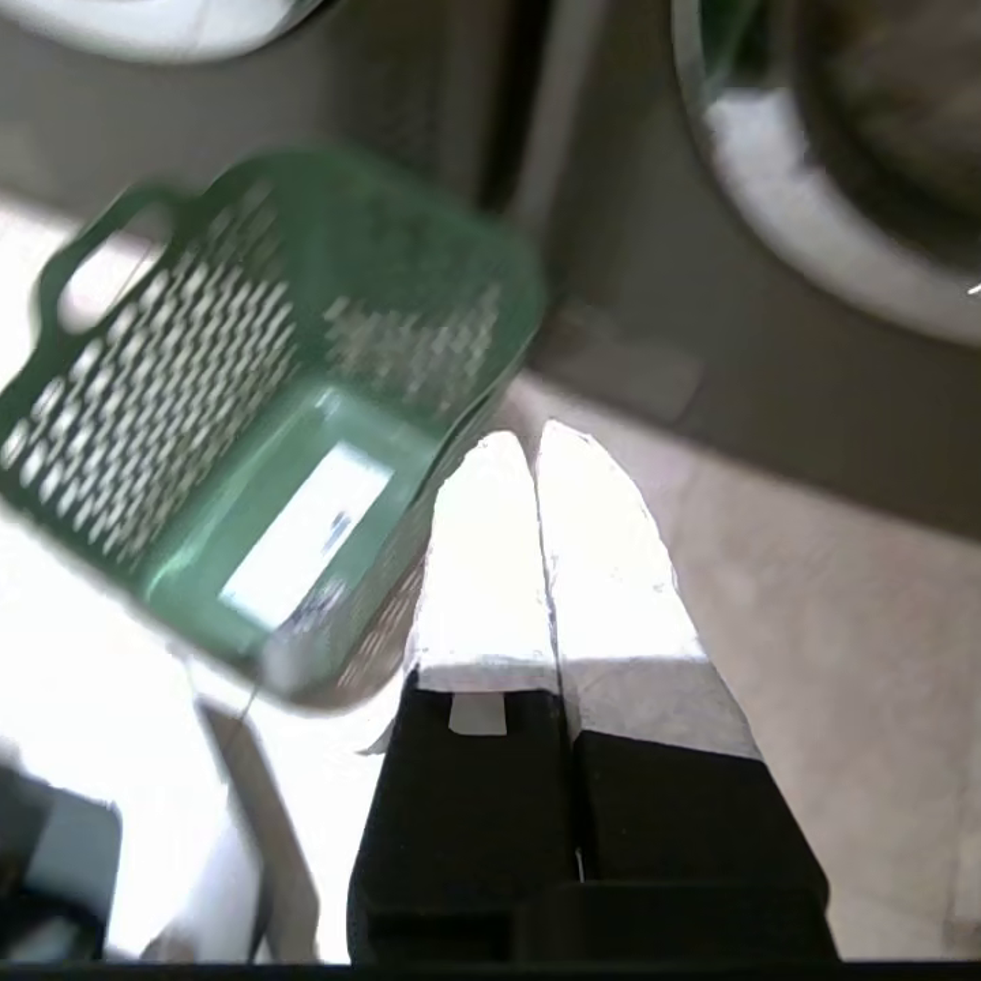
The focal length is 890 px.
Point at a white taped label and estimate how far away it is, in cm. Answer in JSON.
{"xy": [294, 549], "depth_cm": 90.2}
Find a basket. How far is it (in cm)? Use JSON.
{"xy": [228, 438], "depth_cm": 89.4}
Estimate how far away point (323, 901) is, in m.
0.761
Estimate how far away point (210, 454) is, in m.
0.886
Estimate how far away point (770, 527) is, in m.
0.957
